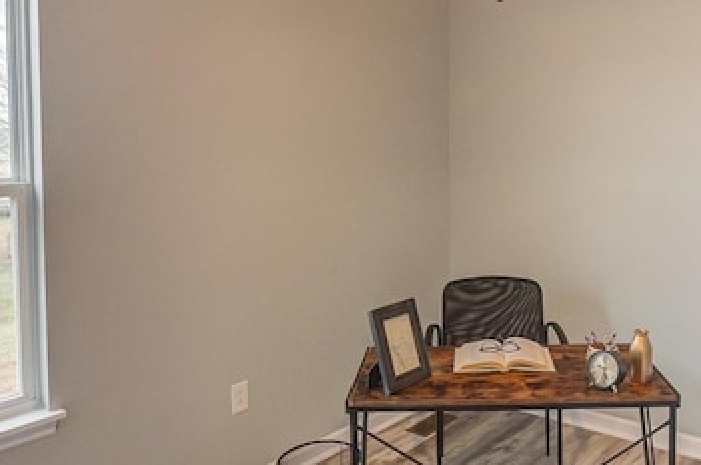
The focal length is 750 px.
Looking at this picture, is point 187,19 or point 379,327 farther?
point 187,19

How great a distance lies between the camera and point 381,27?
11.5ft

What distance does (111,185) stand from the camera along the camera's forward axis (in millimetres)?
2542

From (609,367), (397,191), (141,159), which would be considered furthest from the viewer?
(397,191)

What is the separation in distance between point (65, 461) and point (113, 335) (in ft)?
1.38

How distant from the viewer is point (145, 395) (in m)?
2.68

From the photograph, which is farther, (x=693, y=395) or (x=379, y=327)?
(x=693, y=395)

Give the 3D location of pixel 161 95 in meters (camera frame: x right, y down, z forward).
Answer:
(-0.63, -0.46, 2.66)

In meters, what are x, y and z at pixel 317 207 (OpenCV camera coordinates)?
(-0.13, -0.11, 3.25)

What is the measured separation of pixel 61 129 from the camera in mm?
2414

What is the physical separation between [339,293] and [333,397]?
0.48 metres

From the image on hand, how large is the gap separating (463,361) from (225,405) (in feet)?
3.67

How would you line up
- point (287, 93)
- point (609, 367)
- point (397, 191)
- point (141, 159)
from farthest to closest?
1. point (397, 191)
2. point (287, 93)
3. point (141, 159)
4. point (609, 367)

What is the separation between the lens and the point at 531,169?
11.9ft

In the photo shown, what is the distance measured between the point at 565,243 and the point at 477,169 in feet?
2.05

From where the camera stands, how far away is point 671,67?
308 centimetres

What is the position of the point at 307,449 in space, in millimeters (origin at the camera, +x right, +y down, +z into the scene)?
(-177, 924, 3169)

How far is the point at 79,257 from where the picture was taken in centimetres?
248

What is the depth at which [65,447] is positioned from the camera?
2.47m

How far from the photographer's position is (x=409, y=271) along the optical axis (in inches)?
148

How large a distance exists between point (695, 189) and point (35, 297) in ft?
8.35

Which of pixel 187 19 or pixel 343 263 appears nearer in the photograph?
pixel 187 19

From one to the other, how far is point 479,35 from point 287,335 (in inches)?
70.9
